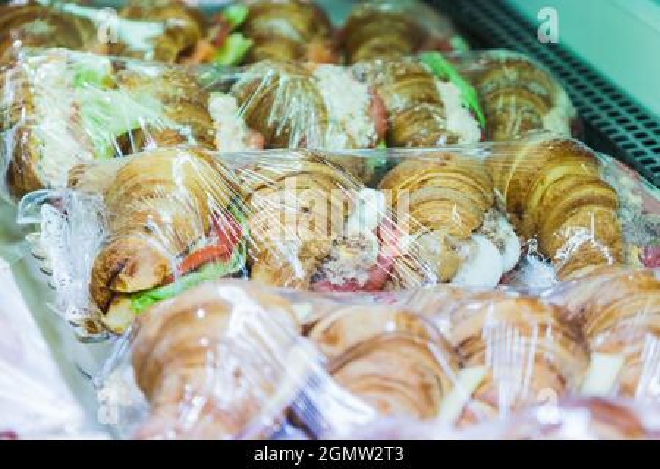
Operator: Of the white cheese slice located at (461, 393) and the plastic-wrapped croissant located at (159, 229), which is a longer way from the camera? Use a full sentence.
Robot: Of the white cheese slice located at (461, 393) and the plastic-wrapped croissant located at (159, 229), the one with the larger depth is the plastic-wrapped croissant.
Operator: The green lettuce leaf located at (189, 280) is how far from the camera? (Unit: mm) Use a full sentence.
Robot: The range from the camera to the green lettuce leaf located at (189, 280) is 964 mm.
